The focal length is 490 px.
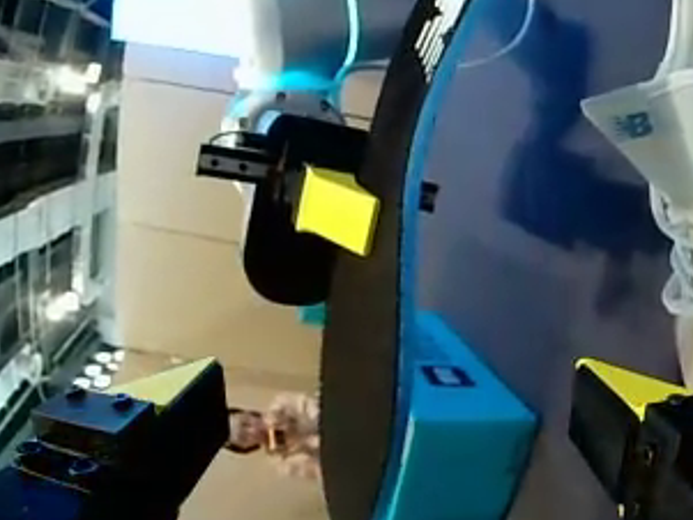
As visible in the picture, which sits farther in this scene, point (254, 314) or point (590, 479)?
point (254, 314)

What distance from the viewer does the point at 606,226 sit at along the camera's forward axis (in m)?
0.401

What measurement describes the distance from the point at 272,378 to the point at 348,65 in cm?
273.2

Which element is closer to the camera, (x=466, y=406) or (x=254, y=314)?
(x=466, y=406)

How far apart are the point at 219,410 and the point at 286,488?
270.5 centimetres

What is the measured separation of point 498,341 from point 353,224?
1.508 ft

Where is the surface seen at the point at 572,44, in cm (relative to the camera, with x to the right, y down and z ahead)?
(25.6, -24.1, 47.2)

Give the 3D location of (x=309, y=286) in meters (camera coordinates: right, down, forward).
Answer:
(-0.022, 0.016, 0.292)

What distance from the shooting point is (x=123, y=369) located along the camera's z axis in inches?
108.16

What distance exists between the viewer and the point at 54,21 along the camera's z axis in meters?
4.730

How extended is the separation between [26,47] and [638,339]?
6.262 m

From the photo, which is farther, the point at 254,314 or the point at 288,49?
the point at 254,314

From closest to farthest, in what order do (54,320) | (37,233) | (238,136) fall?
(238,136)
(37,233)
(54,320)

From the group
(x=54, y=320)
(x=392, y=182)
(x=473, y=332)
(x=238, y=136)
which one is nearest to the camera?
(x=392, y=182)

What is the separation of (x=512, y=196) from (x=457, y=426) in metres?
0.303

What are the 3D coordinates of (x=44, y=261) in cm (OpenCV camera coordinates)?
(-418.0, 17.7, 582.6)

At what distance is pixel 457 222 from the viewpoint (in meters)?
0.765

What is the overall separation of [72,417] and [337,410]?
0.135 meters

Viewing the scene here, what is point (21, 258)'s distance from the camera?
5323mm

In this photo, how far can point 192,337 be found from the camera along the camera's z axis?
2775 mm

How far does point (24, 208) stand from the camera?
5.170 meters

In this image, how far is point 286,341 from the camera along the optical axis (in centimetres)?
283.0

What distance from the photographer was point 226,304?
2.692 metres
